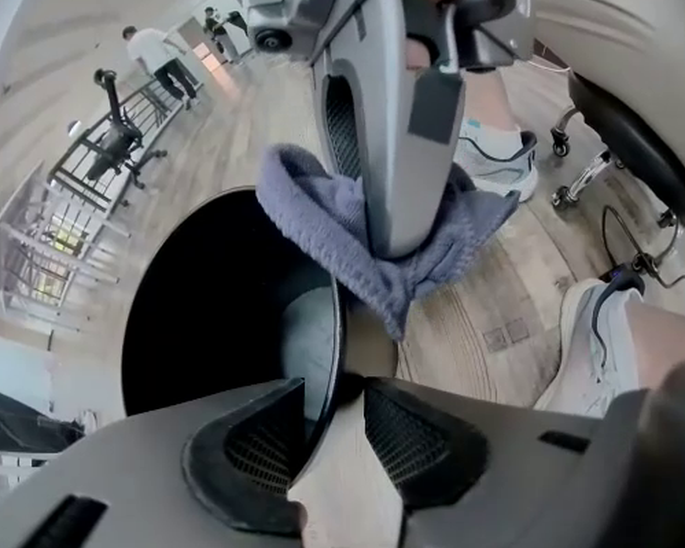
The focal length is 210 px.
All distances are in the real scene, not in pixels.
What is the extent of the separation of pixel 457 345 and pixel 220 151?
3.752 feet

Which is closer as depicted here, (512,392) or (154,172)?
(512,392)

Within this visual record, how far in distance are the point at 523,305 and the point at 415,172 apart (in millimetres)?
308

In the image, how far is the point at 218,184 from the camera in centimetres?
67.7

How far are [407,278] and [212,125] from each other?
1683mm

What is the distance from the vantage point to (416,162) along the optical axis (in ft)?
0.21

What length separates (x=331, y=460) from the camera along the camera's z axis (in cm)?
25.0

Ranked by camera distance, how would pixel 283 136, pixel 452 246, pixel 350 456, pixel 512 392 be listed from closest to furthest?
pixel 452 246 → pixel 512 392 → pixel 350 456 → pixel 283 136

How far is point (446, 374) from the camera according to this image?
0.823 ft

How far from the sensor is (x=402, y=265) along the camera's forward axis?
3.72 inches

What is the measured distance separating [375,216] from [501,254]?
0.31 m

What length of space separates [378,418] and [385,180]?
0.331 feet

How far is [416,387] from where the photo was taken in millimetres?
80

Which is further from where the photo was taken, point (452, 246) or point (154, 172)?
point (154, 172)

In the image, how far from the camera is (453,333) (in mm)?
268

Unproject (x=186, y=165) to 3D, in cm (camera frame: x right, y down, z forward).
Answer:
(-90.4, -64.2, 95.1)

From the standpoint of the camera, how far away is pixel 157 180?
3.681 ft

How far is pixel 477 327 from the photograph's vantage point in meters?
0.26

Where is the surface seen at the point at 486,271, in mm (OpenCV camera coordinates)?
(219, -5, 282)

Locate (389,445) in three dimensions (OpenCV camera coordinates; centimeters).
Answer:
(2.1, 7.5, 7.5)

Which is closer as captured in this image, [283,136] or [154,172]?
[283,136]

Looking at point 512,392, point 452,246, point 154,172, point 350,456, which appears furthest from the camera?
point 154,172

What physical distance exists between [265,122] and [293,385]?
102.2 cm
